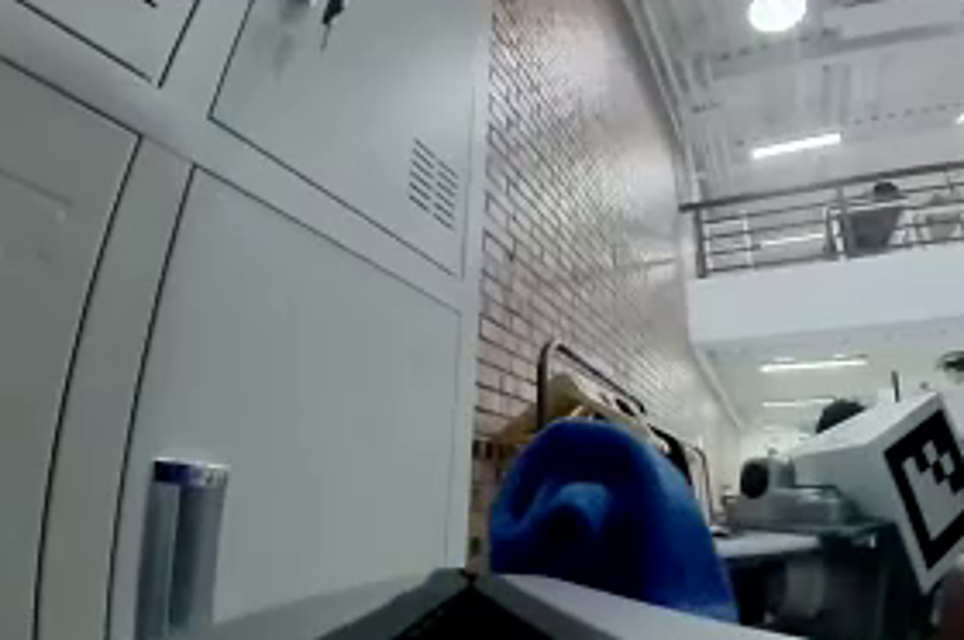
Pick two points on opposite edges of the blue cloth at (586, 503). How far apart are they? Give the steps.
Actual size ≈ 6.8 cm
Edges: (502, 486), (710, 530)
Apparent size = sqrt((710 - 502)^2 + (530 - 486)^2) = 213 px
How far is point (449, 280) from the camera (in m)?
0.447
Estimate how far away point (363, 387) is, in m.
0.338
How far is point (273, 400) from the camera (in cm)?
27.6
